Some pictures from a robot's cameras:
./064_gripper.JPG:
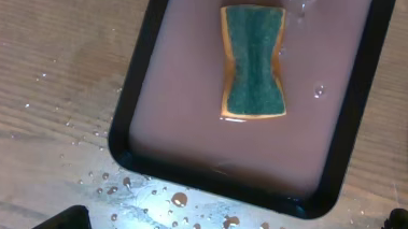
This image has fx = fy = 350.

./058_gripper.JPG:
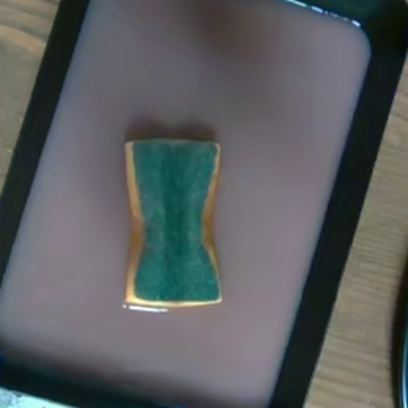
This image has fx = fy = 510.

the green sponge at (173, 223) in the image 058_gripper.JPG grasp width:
46mm
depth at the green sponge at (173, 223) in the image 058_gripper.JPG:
281mm
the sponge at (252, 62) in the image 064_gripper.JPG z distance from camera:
284mm
